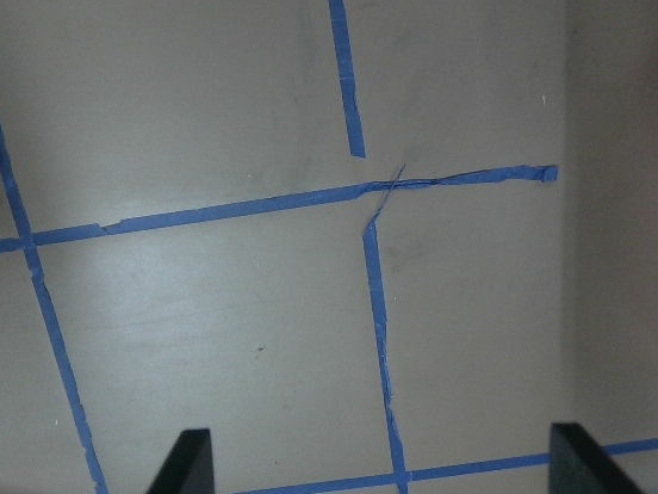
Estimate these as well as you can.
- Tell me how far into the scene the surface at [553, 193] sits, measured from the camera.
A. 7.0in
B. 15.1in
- B.
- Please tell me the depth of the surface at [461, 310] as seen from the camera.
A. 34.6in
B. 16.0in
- B.
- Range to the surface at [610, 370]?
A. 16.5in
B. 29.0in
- A.
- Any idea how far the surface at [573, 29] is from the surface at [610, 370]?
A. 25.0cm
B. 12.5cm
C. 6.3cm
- A.
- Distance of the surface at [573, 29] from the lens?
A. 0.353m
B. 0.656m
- A.
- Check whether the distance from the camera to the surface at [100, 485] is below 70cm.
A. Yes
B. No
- A.
